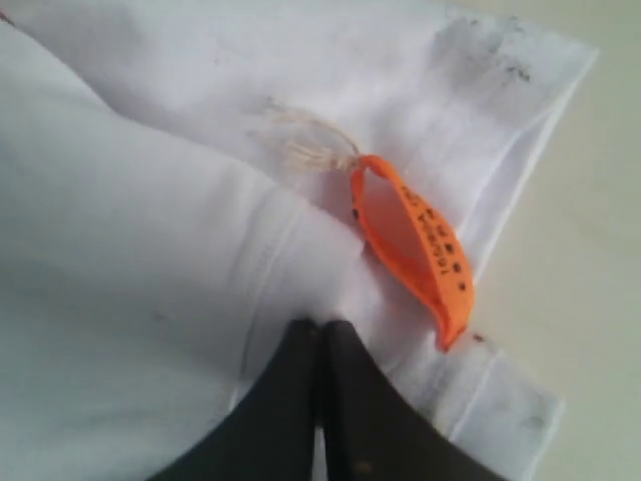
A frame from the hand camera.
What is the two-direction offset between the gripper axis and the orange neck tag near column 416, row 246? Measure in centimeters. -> Move 2.3 cm right and 2.4 cm up.
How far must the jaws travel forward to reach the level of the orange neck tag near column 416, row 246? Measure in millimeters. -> Approximately 13 mm.
